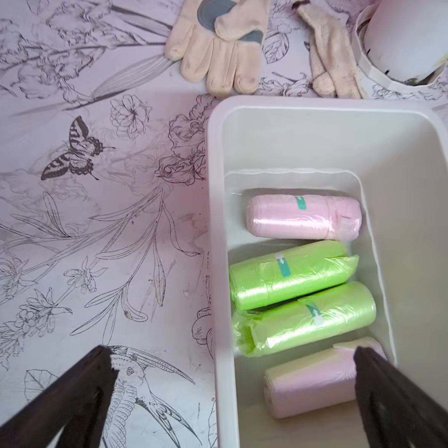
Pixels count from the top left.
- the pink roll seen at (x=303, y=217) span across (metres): 0.050
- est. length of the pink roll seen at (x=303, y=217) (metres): 0.137
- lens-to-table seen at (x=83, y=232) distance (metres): 0.297
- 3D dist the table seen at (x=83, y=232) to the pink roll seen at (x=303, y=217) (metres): 0.258
